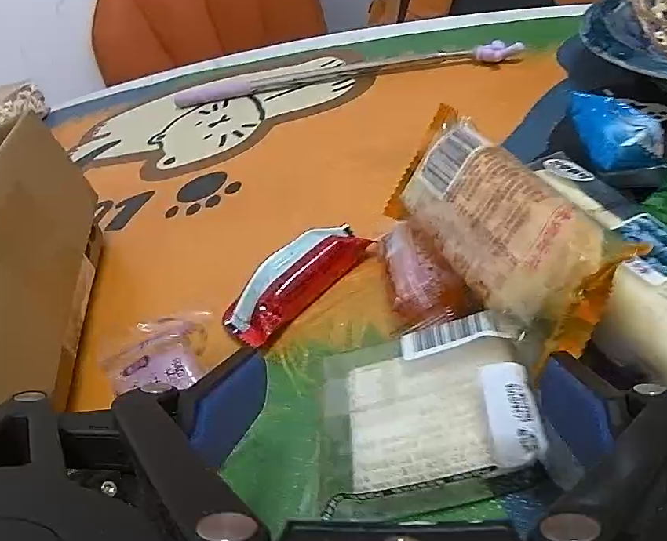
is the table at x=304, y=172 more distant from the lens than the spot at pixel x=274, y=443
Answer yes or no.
Yes
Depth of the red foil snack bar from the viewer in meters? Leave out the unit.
0.241
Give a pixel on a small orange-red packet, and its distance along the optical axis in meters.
x=423, y=281, 0.201 m
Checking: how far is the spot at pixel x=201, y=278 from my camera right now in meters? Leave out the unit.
0.293
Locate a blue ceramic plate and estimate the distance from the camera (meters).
x=604, y=38, 0.270 m
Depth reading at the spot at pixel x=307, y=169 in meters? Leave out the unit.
0.335
